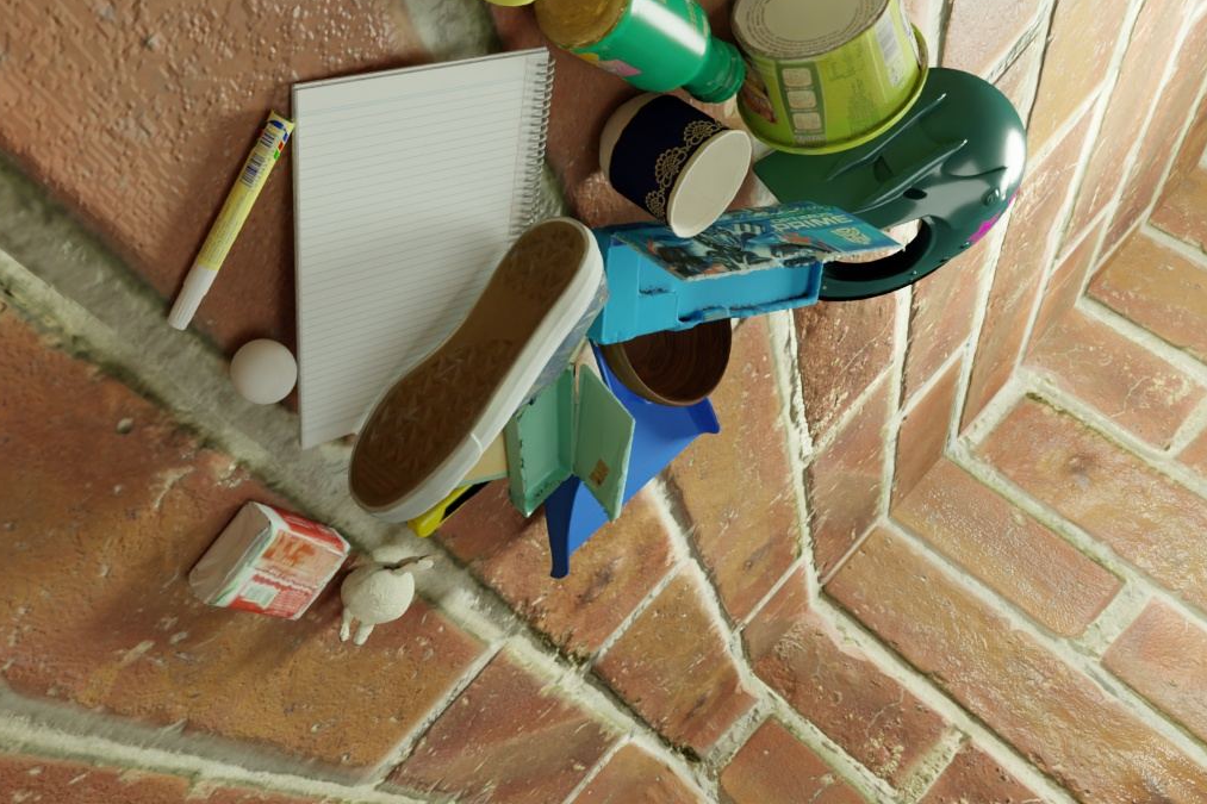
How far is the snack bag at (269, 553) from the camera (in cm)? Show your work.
Edge pixels: (188, 582), (350, 547)
Physical size: about 12.3 cm
Apparent size = sqrt((350 - 188)^2 + (582 - 547)^2) = 166 px
Focal length: about 1090 px
Distance from the camera = focal length * physical size / apparent size = 1090 * 12.3 / 166 = 80.8 cm
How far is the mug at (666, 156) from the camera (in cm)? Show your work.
Edge pixels: (603, 127), (735, 197)
Physical size: about 11.2 cm
Apparent size = sqrt((735 - 603)^2 + (197 - 127)^2) = 149 px
Distance from the camera = focal length * physical size / apparent size = 1090 * 11.2 / 149 = 81.9 cm
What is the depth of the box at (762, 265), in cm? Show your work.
Edge pixels: (603, 306), (899, 247)
Physical size: about 24.0 cm
Apparent size = sqrt((899 - 603)^2 + (306 - 247)^2) = 302 px
Distance from the camera = focal length * physical size / apparent size = 1090 * 24.0 / 302 = 86.6 cm
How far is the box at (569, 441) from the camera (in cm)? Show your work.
Edge pixels: (584, 363), (523, 514)
Physical size: about 13.7 cm
Apparent size = sqrt((584 - 523)^2 + (514 - 363)^2) = 163 px
Distance from the camera = focal length * physical size / apparent size = 1090 * 13.7 / 163 = 91.6 cm
